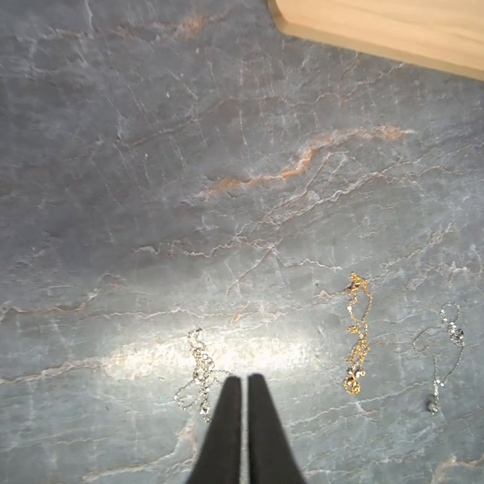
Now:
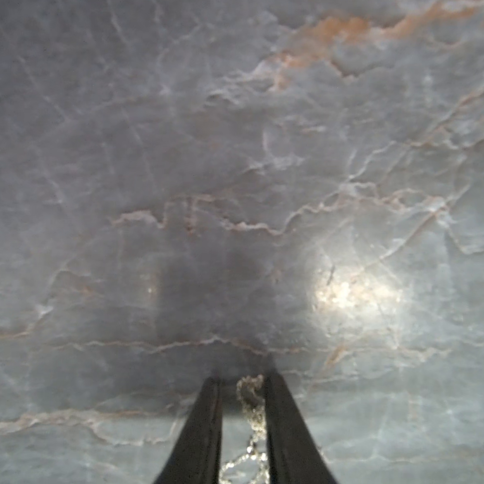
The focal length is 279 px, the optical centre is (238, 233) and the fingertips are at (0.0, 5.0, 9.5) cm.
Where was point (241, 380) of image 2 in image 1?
[191, 333]
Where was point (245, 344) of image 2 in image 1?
[193, 312]
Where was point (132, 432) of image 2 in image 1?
[128, 371]
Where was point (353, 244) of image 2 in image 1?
[239, 262]
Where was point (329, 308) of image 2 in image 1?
[231, 292]
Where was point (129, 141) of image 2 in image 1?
[146, 217]
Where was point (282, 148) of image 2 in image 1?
[209, 222]
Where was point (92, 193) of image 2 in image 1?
[127, 238]
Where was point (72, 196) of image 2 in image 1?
[117, 239]
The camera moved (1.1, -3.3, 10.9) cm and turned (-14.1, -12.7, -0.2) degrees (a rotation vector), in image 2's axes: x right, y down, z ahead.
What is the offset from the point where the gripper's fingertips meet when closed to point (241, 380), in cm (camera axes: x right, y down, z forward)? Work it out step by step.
Same point in image 1: (191, 333)
Lens distortion: small
With the camera's turn undone = (191, 333) rotated by (14.1, 12.7, 0.2) degrees = (254, 259)
Shift in y = 259 - 380 = -121 px
Pixels from centre = 259 - 233 = 26 px
Depth = (focal length · move down - pixels from centre · move ahead) / shift = (279 · (-3.3) - 26 · 10.9) / (-121) = (-920.7 - 283.4) / (-121) = -1204.1 / (-121) = 10.0 cm
Right of the camera ≈ 0.1 cm
Down from the camera ≈ 4.9 cm
From the fingertips = (right, down, depth) - fingertips = (0.1, 4.9, 10.0) - (0.0, 5.0, 9.5) = (0.1, -0.1, 0.5) cm
Would closing now pinch that exact spot? yes
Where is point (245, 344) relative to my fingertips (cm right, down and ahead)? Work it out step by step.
Same point in image 1: (193, 312)
Lens distortion: small
With the camera's turn undone = (193, 312) rotated by (14.1, 12.7, 0.2) degrees = (256, 241)
Shift in y = 241 - 344 = -103 px
Pixels from centre = 241 - 233 = 8 px
Depth = (focal length · move down - pixels from centre · move ahead) / shift = (279 · (-3.3) - 8 · 10.9) / (-103) = (-920.7 - 87.2) / (-103) = -1007.9 / (-103) = 9.8 cm
Right of the camera ≈ 0.2 cm
Down from the camera ≈ 3.6 cm
From the fingertips = (right, down, depth) - fingertips = (0.2, 3.6, 9.8) - (0.0, 5.0, 9.5) = (0.2, -1.4, 0.3) cm
Would closing now pinch that exact spot? maybe
